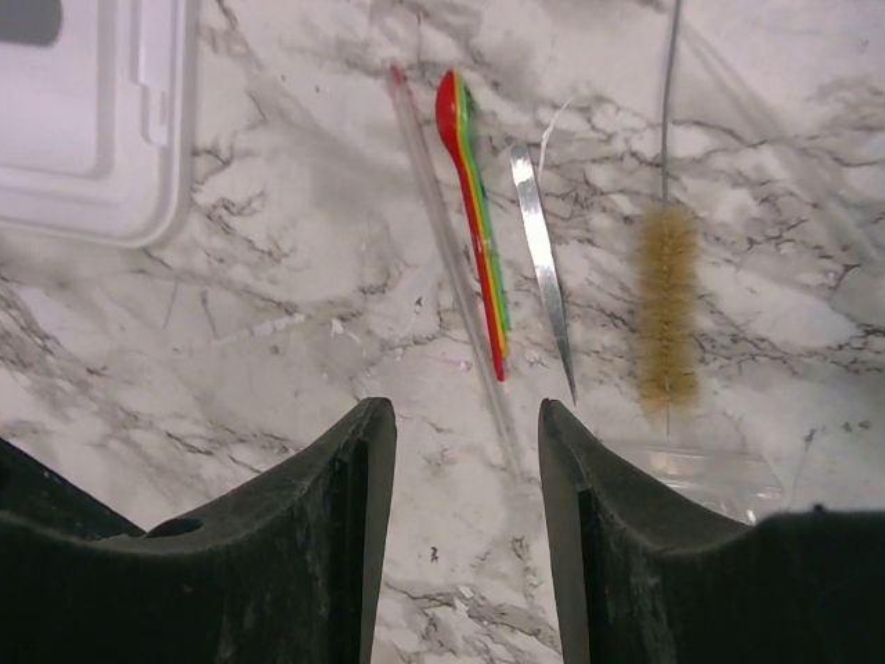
Query: Going 32cm along the direction the fingers point: short of the white lid still? Answer yes or no.
Result: No
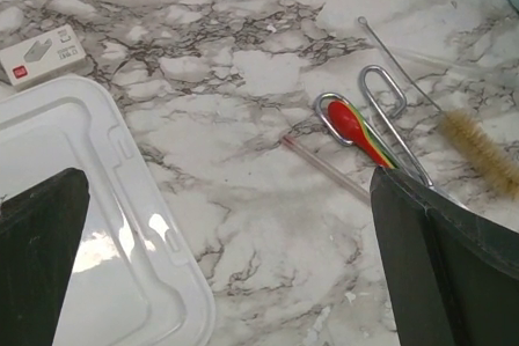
Query: Going 7cm along the direction the fingers point: short of the white storage lid still? Answer yes or no.
Result: No
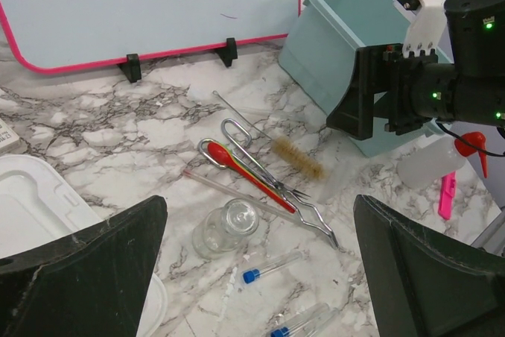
Query: Going 10cm along the direction the fingers point: short of the blue cap @ [253, 273] still? Answer yes or no.
Result: No
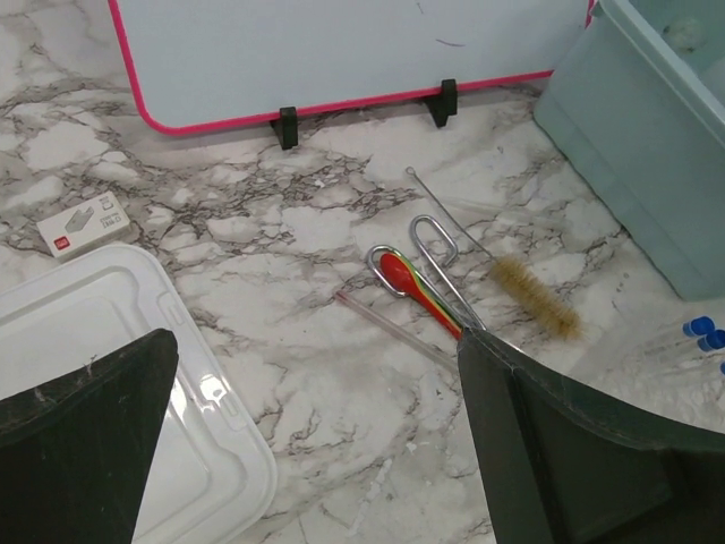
Query: Going 16cm along the direction the fingers point: short of the white storage lid still? Answer yes or no.
Result: No
